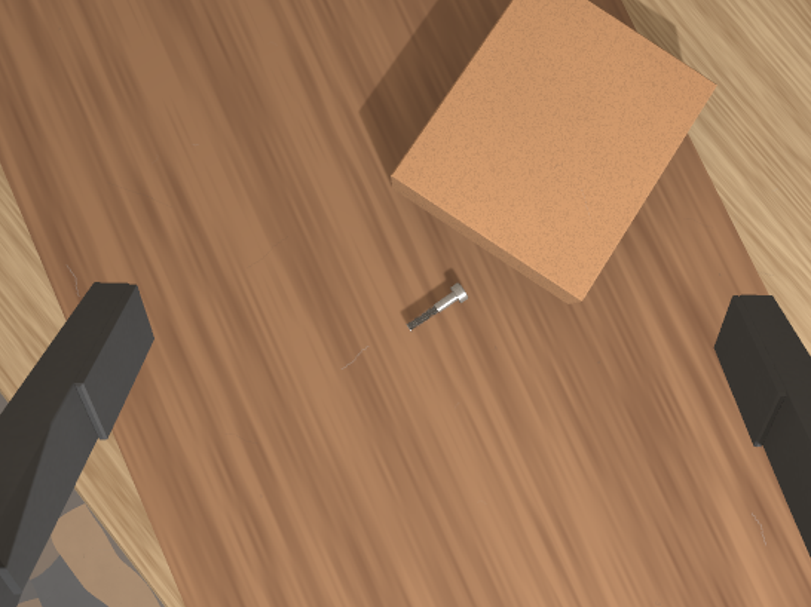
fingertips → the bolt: 0.22 m
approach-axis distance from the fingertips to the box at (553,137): 0.20 m
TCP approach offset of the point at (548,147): 0.20 m
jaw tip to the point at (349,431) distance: 0.23 m
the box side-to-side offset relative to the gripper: right 0.05 m
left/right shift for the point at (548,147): right 0.05 m
